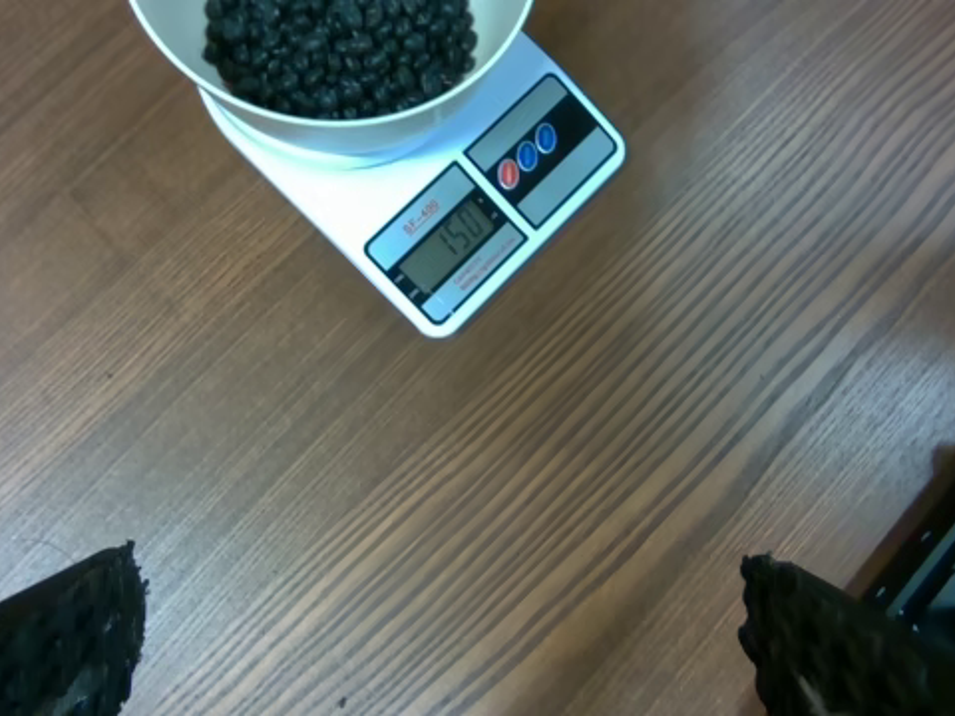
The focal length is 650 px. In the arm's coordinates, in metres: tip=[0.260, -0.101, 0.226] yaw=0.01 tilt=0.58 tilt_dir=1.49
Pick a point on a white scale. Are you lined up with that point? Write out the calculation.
White scale: pixel (440, 217)
Going straight down, the gripper lands at: (426, 480)
Gap right in the image ≈ 0.004 m
Gap up in the image ≈ 0.133 m
Image right, in the arm's axes = (cos(yaw), sin(yaw)) = (cos(0.01), sin(0.01)) = (1.000, 0.010)
Image up, in the arm's axes = (-sin(yaw), cos(yaw)) = (-0.010, 1.000)
Move = gap right * image right + gap up * image up = 0.004 * (1.000, 0.010) + 0.133 * (-0.010, 1.000) = (0.003, 0.133) m
Target = tip + move = (0.260, -0.101) + (0.003, 0.133) = (0.263, 0.032) m
Distance to move = sqrt(0.003^2 + 0.133^2) = 0.133 m
Lined up (within 0.02 m)? 0.133 >= 0.02, so no
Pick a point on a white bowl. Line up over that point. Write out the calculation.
White bowl: pixel (329, 138)
Going straight down, the gripper lands at: (426, 480)
Gap right in the image ≈ -0.044 m
Gap up in the image ≈ 0.142 m
Image right, in the arm's axes = (cos(yaw), sin(yaw)) = (cos(0.01), sin(0.01)) = (1.000, 0.010)
Image up, in the arm's axes = (-sin(yaw), cos(yaw)) = (-0.010, 1.000)
Move = gap right * image right + gap up * image up = -0.044 * (1.000, 0.010) + 0.142 * (-0.010, 1.000) = (-0.045, 0.142) m
Target = tip + move = (0.260, -0.101) + (-0.045, 0.142) = (0.215, 0.041) m
Distance to move = sqrt((-0.045)^2 + 0.142^2) = 0.149 m
Lined up before the move (within 0.02 m)? 0.149 >= 0.02, so no
